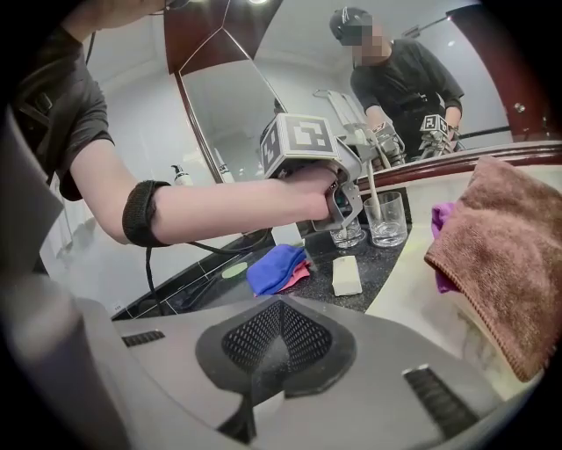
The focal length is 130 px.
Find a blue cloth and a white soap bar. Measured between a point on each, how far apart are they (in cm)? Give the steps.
Blue cloth: pixel (270, 274), depth ≈ 30.0 cm
White soap bar: pixel (346, 281), depth ≈ 17.5 cm
Gap across the image ≈ 12.7 cm
Depth gap = 30.0 - 17.5 = 12.5 cm
Distance = √(gap across the image² + depth gap²) = √(12.7² + 12.5²) = 17.8 cm
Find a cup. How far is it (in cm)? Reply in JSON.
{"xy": [389, 232], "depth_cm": 21.8}
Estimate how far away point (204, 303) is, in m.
0.341
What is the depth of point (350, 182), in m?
0.166
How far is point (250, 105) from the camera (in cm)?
131.9
